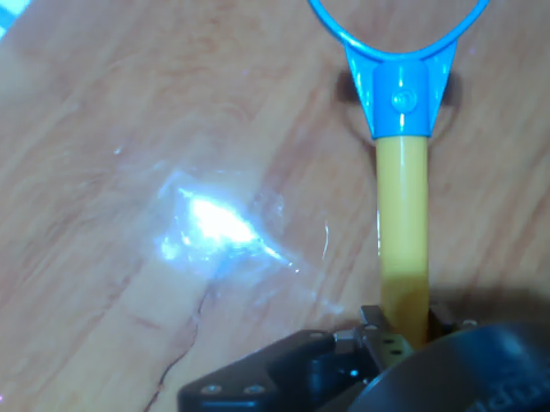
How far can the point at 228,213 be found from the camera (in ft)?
1.124

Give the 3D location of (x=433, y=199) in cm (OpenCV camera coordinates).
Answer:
(10.6, -0.4, 34.0)

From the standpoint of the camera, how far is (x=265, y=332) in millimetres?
334

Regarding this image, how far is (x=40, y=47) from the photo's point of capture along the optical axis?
1.175ft

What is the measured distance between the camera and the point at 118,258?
34.1 centimetres

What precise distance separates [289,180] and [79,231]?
0.453ft

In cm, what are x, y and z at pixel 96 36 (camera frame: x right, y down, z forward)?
(-11.8, -11.3, 35.8)

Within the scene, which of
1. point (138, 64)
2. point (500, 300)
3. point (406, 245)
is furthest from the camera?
point (138, 64)

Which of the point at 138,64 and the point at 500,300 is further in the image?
the point at 138,64

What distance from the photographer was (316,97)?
350 mm

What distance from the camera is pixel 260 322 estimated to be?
33.5cm

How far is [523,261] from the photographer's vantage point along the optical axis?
334mm

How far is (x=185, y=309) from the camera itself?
33.7 cm

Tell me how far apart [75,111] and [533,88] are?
30.9cm

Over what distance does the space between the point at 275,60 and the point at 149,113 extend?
91 mm

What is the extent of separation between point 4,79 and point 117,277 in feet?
0.494

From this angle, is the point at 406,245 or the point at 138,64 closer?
the point at 406,245

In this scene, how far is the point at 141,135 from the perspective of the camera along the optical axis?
1.147ft

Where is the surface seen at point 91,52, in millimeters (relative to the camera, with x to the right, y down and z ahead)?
(-121, -102, 357)

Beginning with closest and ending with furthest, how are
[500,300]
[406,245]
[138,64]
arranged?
1. [406,245]
2. [500,300]
3. [138,64]

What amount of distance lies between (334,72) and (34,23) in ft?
0.661

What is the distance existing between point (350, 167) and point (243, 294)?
109mm
